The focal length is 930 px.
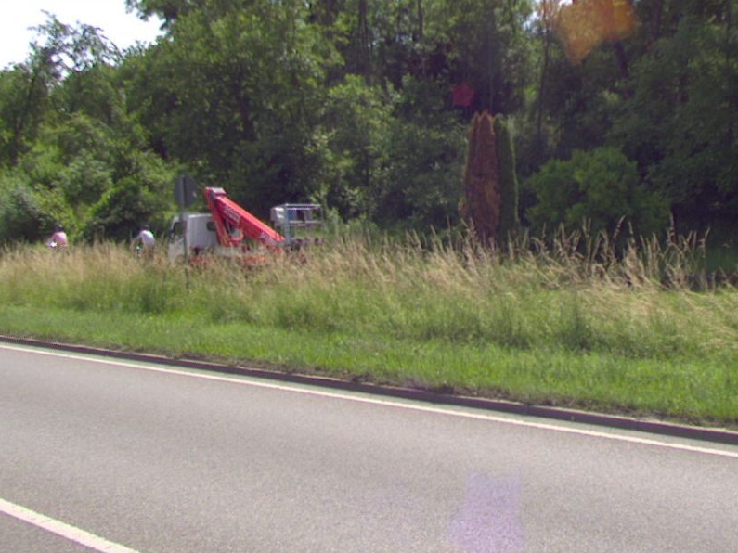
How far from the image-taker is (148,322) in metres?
14.3

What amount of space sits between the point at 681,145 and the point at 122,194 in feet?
74.2

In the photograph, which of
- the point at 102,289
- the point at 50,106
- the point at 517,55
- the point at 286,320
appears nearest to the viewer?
the point at 286,320

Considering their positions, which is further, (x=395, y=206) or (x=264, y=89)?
(x=264, y=89)

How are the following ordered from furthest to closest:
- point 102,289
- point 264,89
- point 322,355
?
point 264,89, point 102,289, point 322,355

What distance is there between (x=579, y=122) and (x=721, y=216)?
10098mm

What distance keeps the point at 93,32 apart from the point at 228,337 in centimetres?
5572

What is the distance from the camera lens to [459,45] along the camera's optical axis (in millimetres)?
51172

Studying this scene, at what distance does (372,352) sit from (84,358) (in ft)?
14.3

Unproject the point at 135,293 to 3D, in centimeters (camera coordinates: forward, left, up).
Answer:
(1648, 404, -27)

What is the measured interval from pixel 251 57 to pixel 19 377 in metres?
30.8

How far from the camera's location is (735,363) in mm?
8295

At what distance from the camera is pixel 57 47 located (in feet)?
218

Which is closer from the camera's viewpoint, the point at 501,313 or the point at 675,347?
the point at 675,347

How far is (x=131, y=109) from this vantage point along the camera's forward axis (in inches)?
2436

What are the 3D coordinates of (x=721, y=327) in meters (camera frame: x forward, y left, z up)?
(9.24, -3.60, -0.51)

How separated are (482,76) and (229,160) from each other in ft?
55.7

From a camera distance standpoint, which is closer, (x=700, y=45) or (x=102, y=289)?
(x=102, y=289)

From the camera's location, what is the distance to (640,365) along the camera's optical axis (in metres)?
8.44

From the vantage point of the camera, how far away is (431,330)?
11.1 metres

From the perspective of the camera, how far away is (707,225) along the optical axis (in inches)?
1272

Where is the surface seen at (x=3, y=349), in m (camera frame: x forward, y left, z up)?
(13.52, 5.14, -0.98)

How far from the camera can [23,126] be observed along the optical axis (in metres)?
64.9
